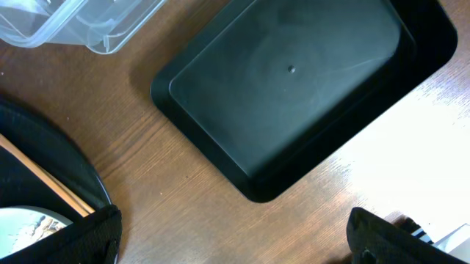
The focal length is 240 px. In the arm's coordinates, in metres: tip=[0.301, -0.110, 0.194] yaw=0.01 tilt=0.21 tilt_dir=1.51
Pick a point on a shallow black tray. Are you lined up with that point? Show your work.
Shallow black tray: pixel (294, 69)
Where the gripper would land: (231, 124)
Offset right in the picture: about 0.073 m
Offset up in the picture: about 0.064 m
Picture right, in the arm's axes = (cos(yaw), sin(yaw)) = (cos(0.01), sin(0.01)) = (1.000, 0.010)
Picture up, in the arm's axes = (-sin(yaw), cos(yaw)) = (-0.010, 1.000)
Move = offset right * picture right + offset up * picture up = 0.073 * (1.000, 0.010) + 0.064 * (-0.010, 1.000) = (0.072, 0.065) m
Target = tip + move = (0.301, -0.110) + (0.072, 0.065) = (0.373, -0.045) m
Length of the move = sqrt(0.072^2 + 0.065^2) = 0.097 m
Lined up (within 0.02 m)? 0.097 >= 0.02, so no
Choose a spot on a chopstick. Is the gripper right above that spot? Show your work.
Chopstick: pixel (54, 184)
Where the gripper would land: (231, 124)
Offset right in the picture: about -0.219 m
Offset up in the picture: about -0.075 m
Picture right, in the arm's axes = (cos(yaw), sin(yaw)) = (cos(0.01), sin(0.01)) = (1.000, 0.010)
Picture up, in the arm's axes = (-sin(yaw), cos(yaw)) = (-0.010, 1.000)
Move = offset right * picture right + offset up * picture up = -0.219 * (1.000, 0.010) + (-0.075) * (-0.010, 1.000) = (-0.218, -0.077) m
Target = tip + move = (0.301, -0.110) + (-0.218, -0.077) = (0.083, -0.187) m
Length of the move = sqrt((-0.218)^2 + (-0.077)^2) = 0.231 m
Lined up (within 0.02 m)? 0.231 >= 0.02, so no
